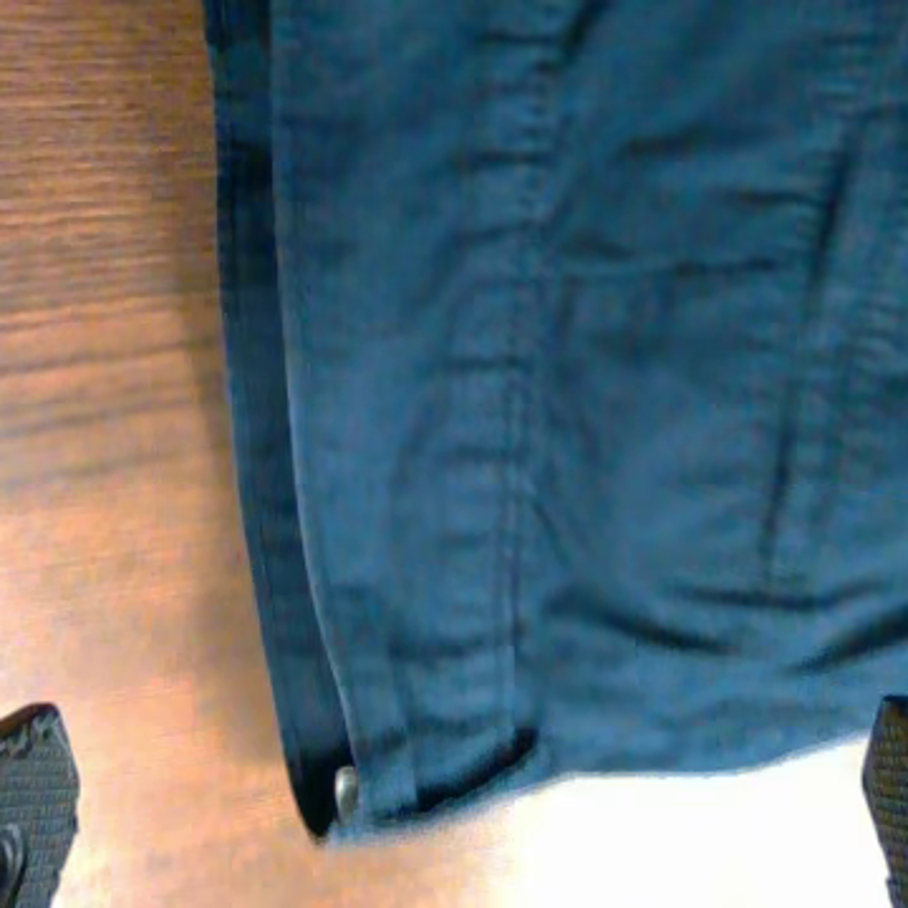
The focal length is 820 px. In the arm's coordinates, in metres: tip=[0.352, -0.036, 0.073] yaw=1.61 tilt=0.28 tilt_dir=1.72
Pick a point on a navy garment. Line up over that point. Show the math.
Navy garment: pixel (752, 301)
Spot straight below the gripper: (370, 488)
Gap right in the image ≈ 0.078 m
Gap up in the image ≈ 0.031 m
Image right, in the arm's axes = (cos(yaw), sin(yaw)) = (cos(1.61), sin(1.61)) = (-0.039, 0.999)
Image up, in the arm's axes = (-sin(yaw), cos(yaw)) = (-0.999, -0.039)
Move = gap right × image right + gap up × image up = 0.078 × (-0.039, 0.999) + 0.031 × (-0.999, -0.039) = (-0.034, 0.077) m
Target = tip + move = (0.352, -0.036) + (-0.034, 0.077) = (0.318, 0.041) m
Distance to move = √((-0.034)² + 0.077²) = 0.084 m
Already lined up (within 0.02 m)? 0.084 ≥ 0.02, so no
